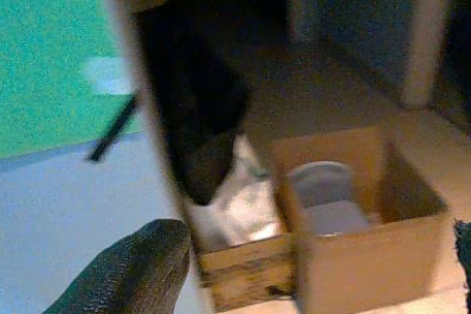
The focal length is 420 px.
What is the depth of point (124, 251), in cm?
7.7
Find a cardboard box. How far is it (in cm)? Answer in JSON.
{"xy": [351, 273], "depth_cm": 83.3}
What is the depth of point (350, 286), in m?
0.856
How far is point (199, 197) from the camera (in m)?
0.696
